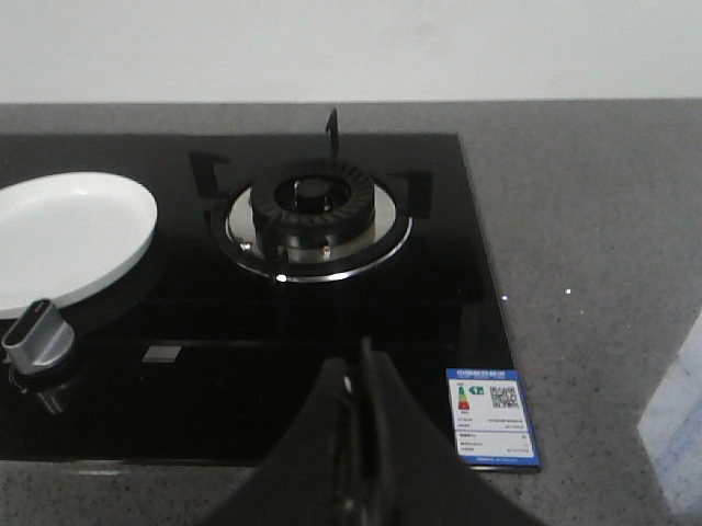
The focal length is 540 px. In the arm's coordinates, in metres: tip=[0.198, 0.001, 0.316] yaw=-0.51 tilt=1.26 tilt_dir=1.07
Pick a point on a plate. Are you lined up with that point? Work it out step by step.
Plate: pixel (69, 240)
Going straight down, the gripper lands: below the image
Error right in the image ≈ -0.251 m
Error up in the image ≈ 0.301 m
Image right, in the arm's axes = (cos(yaw), sin(yaw)) = (cos(-0.51), sin(-0.51)) = (0.873, -0.488)
Image up, in the arm's axes = (-sin(yaw), cos(yaw)) = (0.488, 0.873)
Move = error right × image right + error up × image up = -0.251 × (0.873, -0.488) + 0.301 × (0.488, 0.873) = (-0.072, 0.385) m
New position = tip + move = (0.198, 0.001) + (-0.072, 0.385) = (0.126, 0.386) m
Distance to move = √((-0.072)² + 0.385²) = 0.392 m
Lined up (within 0.02 m)? 0.392 ≥ 0.02, so no
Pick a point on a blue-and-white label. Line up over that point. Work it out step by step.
Blue-and-white label: pixel (493, 416)
Going straight down, the gripper lands: below the image
Error right in the image ≈ 0.074 m
Error up in the image ≈ 0.125 m
Image right, in the arm's axes = (cos(yaw), sin(yaw)) = (cos(-0.51), sin(-0.51)) = (0.873, -0.488)
Image up, in the arm's axes = (-sin(yaw), cos(yaw)) = (0.488, 0.873)
Move = error right × image right + error up × image up = 0.074 × (0.873, -0.488) + 0.125 × (0.488, 0.873) = (0.126, 0.073) m
New position = tip + move = (0.198, 0.001) + (0.126, 0.073) = (0.324, 0.074) m
Distance to move = √(0.126² + 0.073²) = 0.146 m
Lined up already (within 0.02 m)? 0.146 ≥ 0.02, so no
